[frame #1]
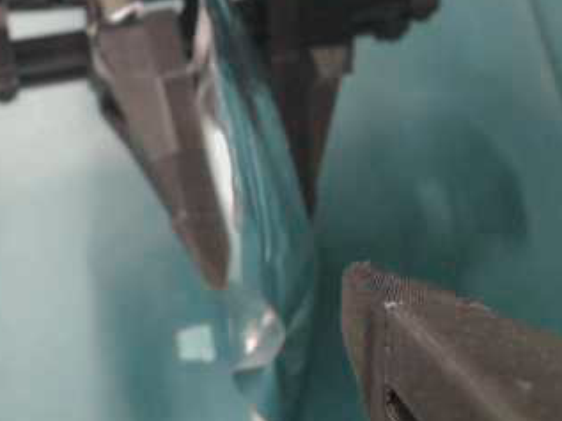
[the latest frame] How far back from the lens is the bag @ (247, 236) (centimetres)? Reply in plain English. The bag @ (247, 236) lies at roughly 30.1 cm from the camera.
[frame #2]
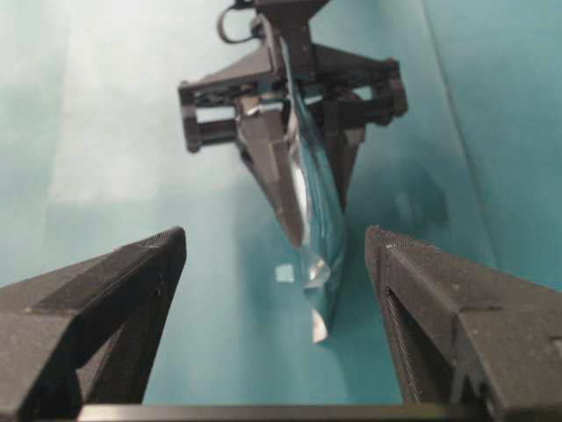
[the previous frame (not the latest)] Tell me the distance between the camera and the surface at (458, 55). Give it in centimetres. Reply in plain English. The distance between the lens and the surface at (458, 55) is 48.7 cm.
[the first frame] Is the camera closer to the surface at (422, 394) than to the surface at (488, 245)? Yes.
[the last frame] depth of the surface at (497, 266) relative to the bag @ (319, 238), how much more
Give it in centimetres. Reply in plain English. The additional distance from the camera to the surface at (497, 266), beyond the bag @ (319, 238), is 12.2 cm.
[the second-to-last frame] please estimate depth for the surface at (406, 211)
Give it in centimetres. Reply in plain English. The depth of the surface at (406, 211) is 45.0 cm.
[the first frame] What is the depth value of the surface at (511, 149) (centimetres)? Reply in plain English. The surface at (511, 149) lies at roughly 46.4 cm from the camera.
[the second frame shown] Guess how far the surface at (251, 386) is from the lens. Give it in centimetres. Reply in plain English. From where the picture was taken, the surface at (251, 386) is about 39.5 cm away.
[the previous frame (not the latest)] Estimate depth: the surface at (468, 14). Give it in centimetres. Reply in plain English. From where the picture was taken, the surface at (468, 14) is about 49.7 cm away.
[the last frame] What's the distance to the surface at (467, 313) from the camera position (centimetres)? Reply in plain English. Seen from the camera, the surface at (467, 313) lies at a depth of 8.9 cm.
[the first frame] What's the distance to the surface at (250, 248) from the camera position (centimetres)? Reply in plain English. From where the picture was taken, the surface at (250, 248) is about 30.2 cm away.
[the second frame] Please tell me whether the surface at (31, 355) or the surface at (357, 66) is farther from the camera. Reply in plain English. From the camera's viewpoint, the farther of the surface at (31, 355) and the surface at (357, 66) is the surface at (357, 66).
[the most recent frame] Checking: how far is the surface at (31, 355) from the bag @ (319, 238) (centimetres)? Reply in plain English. In the real scene, the surface at (31, 355) and the bag @ (319, 238) are separated by 22.4 cm, point to point.
